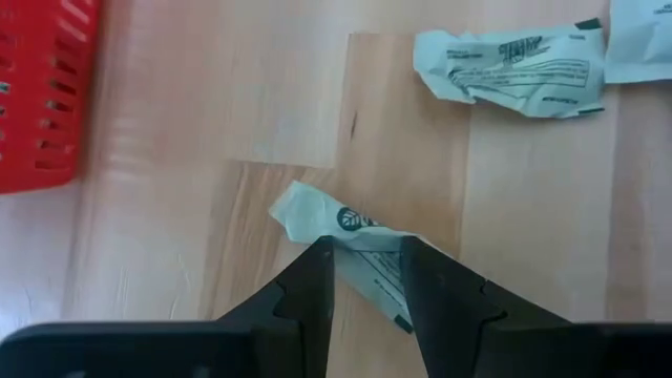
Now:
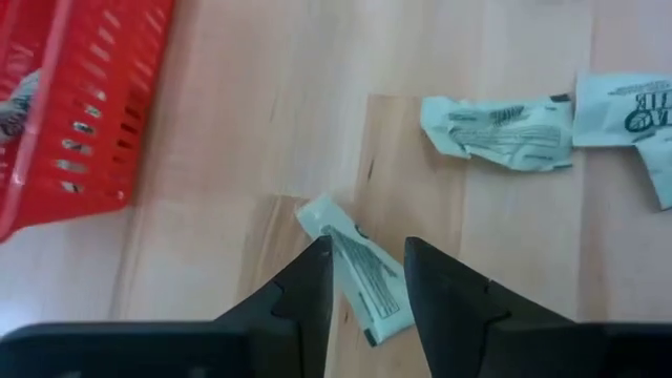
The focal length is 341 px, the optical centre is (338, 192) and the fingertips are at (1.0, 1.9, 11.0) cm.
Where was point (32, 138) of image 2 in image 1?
out of view
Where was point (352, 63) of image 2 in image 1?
out of view
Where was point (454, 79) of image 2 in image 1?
[453, 8]
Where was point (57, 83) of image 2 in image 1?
out of view
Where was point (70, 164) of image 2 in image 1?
out of view
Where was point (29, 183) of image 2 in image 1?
out of view
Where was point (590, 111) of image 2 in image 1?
[629, 37]
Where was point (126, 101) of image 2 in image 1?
[56, 52]
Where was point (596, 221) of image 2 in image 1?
[633, 176]
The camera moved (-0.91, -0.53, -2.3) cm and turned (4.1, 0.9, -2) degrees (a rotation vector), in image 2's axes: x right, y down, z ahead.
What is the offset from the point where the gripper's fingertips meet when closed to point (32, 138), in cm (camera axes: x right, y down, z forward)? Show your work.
Same point in image 1: out of view, so can't triangulate
Depth ≈ 9.8 cm
Right of the camera ≈ -9.0 cm
Down from the camera ≈ -1.6 cm
From the fingertips = (right, down, depth) - fingertips = (-9.0, -1.6, 9.8) - (1.0, 1.9, 11.0) = (-10.0, -3.5, -1.2) cm
Is that point where the fingertips would close? no
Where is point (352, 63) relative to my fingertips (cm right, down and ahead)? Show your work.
Same point in image 1: out of view, so can't triangulate
Depth ≈ 14.8 cm
Right of the camera = (x - centre x) · depth / focal length = (352 - 338) · 14.8 / 341 = 0.6 cm
Down from the camera = (y - centre y) · depth / focal length = (63 - 192) · 14.8 / 341 = -5.6 cm
From the fingertips = (right, down, depth) - fingertips = (0.6, -5.6, 14.8) - (1.0, 1.9, 11.0) = (-0.4, -7.5, 3.8) cm
Is that point where the fingertips would close? no
